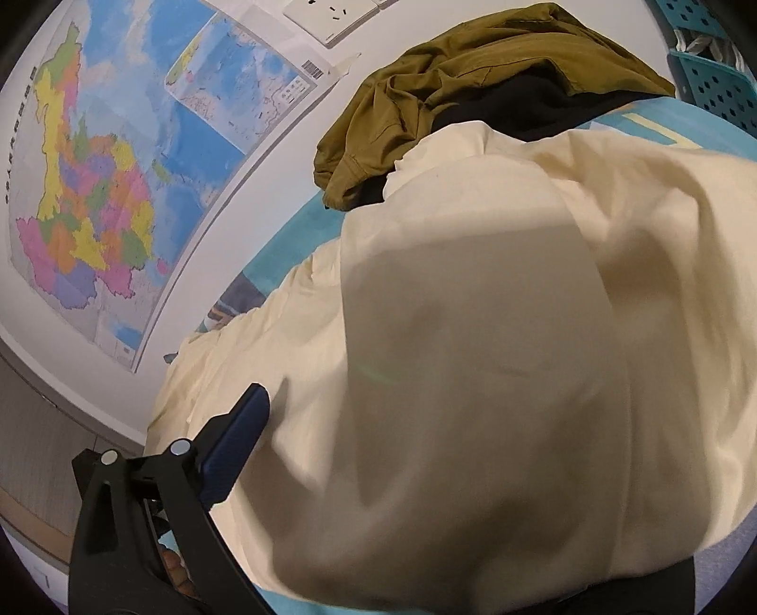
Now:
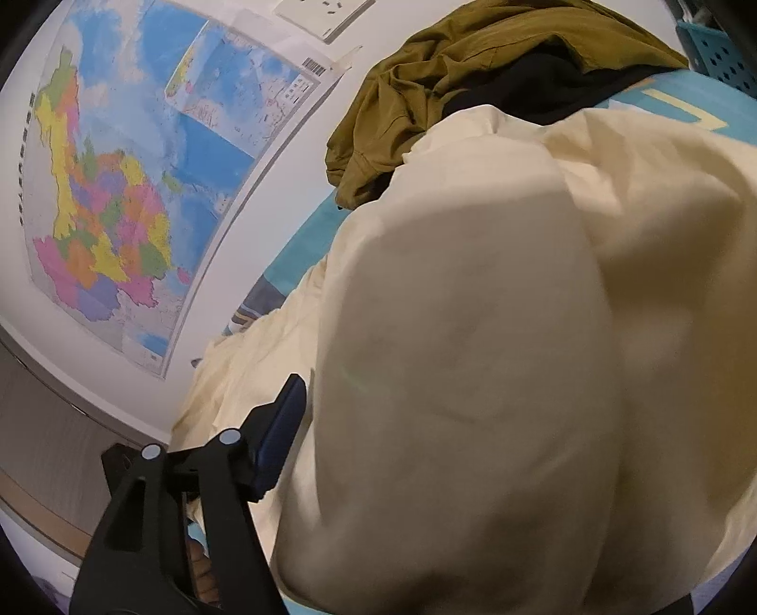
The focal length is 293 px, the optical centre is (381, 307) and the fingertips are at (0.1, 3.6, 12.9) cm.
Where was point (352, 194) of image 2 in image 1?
[341, 195]
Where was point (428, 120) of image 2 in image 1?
[419, 130]
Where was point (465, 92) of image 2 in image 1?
[455, 105]
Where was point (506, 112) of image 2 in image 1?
[493, 128]
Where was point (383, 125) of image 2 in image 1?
[376, 131]
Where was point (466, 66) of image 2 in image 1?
[459, 82]
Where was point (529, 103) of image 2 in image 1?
[514, 120]
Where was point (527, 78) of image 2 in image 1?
[516, 97]
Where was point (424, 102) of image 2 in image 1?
[416, 112]
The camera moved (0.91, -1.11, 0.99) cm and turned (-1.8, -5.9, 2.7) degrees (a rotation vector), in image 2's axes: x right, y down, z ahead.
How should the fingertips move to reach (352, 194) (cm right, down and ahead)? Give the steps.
Same point in image 1: (341, 195)
Lens distortion: too large to triangulate
Estimated depth ≈ 23.7 cm
Right of the camera ≈ -2.5 cm
Down from the camera ≈ -9.7 cm
From the fingertips = (right, down, depth) − fingertips = (-2.5, -9.7, 23.7) − (0.1, 3.6, 12.9) = (-2.6, -13.3, 10.8) cm
Between the fingers? no
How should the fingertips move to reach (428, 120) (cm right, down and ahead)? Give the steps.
Same point in image 1: (419, 130)
Lens distortion: too large to triangulate
Estimated depth ≈ 19.4 cm
Right of the camera ≈ 3.7 cm
Down from the camera ≈ -14.7 cm
From the fingertips = (right, down, depth) − fingertips = (3.7, -14.7, 19.4) − (0.1, 3.6, 12.9) = (3.6, -18.3, 6.5) cm
Between the fingers? no
